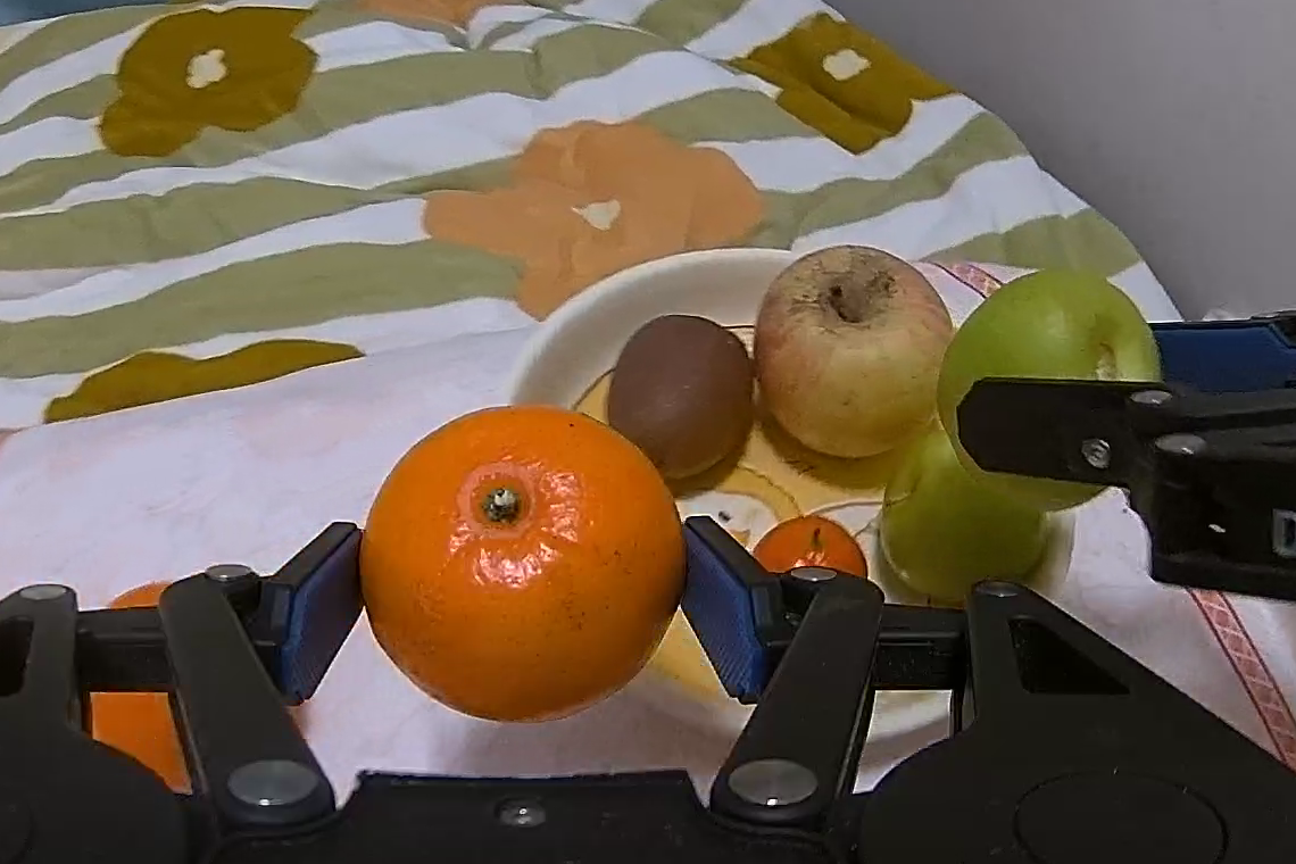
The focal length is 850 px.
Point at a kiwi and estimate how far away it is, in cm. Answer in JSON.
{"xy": [680, 393], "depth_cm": 27.9}
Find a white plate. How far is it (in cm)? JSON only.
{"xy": [572, 320], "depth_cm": 31.2}
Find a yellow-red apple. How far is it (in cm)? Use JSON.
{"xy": [853, 350], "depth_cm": 25.7}
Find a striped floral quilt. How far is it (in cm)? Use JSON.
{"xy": [310, 172], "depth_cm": 76.0}
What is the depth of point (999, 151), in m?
0.679
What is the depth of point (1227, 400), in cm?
9.4
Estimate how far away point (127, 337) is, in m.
0.638
